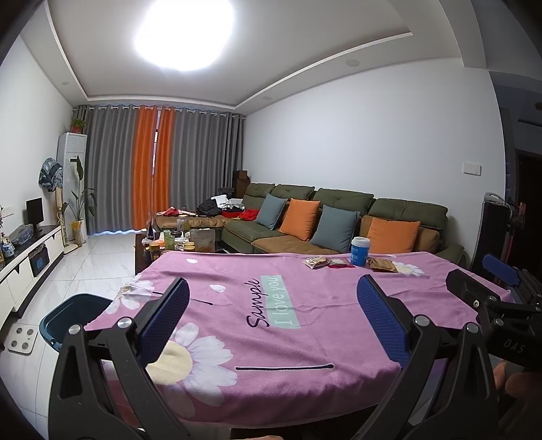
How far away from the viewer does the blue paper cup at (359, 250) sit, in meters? 0.582 meters from the camera.
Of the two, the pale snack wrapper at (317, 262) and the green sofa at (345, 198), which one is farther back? Probably the green sofa.
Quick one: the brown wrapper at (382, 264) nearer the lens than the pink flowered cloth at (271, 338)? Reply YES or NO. NO
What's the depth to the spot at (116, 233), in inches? 116.4 inches from the camera.
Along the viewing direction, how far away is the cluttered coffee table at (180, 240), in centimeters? Estimated at 131.1 centimeters.
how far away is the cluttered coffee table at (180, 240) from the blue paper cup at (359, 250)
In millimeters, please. About 1148 millimeters.
